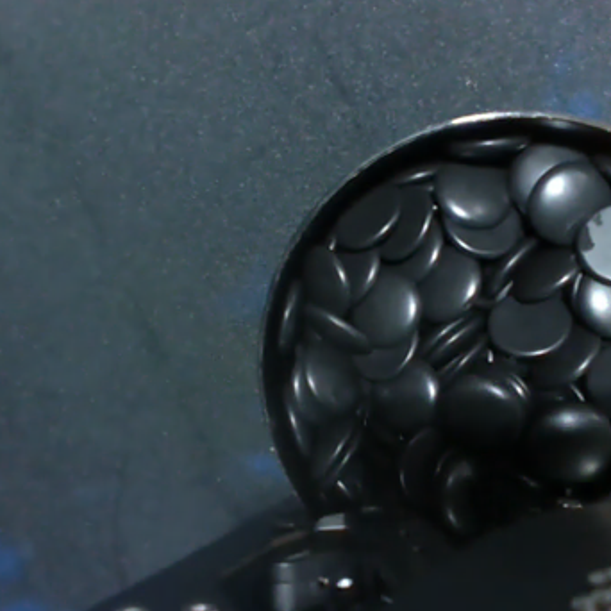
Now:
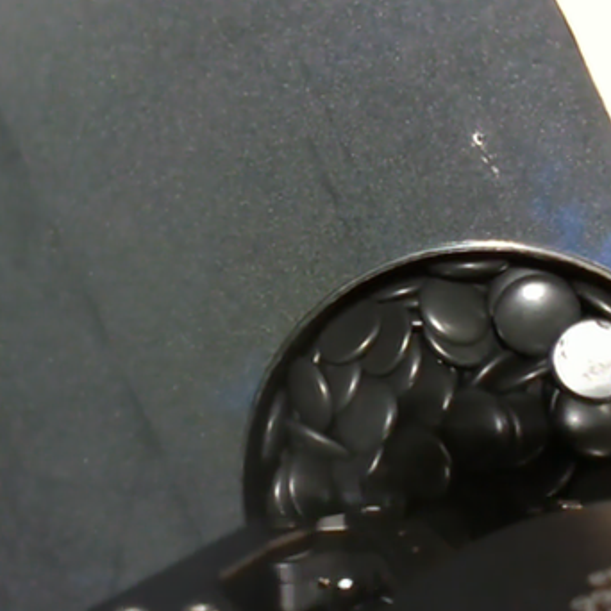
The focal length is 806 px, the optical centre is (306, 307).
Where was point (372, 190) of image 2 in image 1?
[381, 85]
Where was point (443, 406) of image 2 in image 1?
[467, 296]
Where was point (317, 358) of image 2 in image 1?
[333, 245]
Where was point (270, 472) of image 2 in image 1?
[288, 368]
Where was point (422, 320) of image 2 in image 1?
[439, 206]
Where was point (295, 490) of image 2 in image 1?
[312, 381]
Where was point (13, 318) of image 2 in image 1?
[8, 227]
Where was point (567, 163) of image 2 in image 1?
[580, 53]
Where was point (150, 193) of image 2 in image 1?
[151, 93]
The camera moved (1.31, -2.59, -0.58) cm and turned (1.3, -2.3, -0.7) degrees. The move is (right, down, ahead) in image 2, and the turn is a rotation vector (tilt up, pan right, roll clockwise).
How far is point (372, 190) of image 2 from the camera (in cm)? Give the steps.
Match in image 1: (381, 85)
Lens distortion: small
Without the rotation = (381, 85) rotated by (-1.3, 2.3, 0.7) degrees = (416, 105)
Parallax in y = 105 - 190 = -85 px
Pixels from centre = 105 - 307 = -202 px
Depth = (focal length × move down - pixels from centre × move ahead) / parallax = (806 × (-2.59) - (-202) × (-0.58)) / (-85) = (-2087.54 - 117.16) / (-85) = -2204.7 / (-85) = 25.9 cm
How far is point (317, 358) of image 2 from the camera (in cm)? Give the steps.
Match in image 1: (333, 245)
Lens distortion: small
Without the rotation = (333, 245) rotated by (-1.3, 2.3, 0.7) degrees = (366, 264)
Parallax in y = 264 - 358 = -94 px
Pixels from centre = 264 - 307 = -43 px
Depth = (focal length × move down - pixels from centre × move ahead) / parallax = (806 × (-2.59) - (-43) × (-0.58)) / (-94) = (-2087.54 - 24.94) / (-94) = -2112.48 / (-94) = 22.5 cm
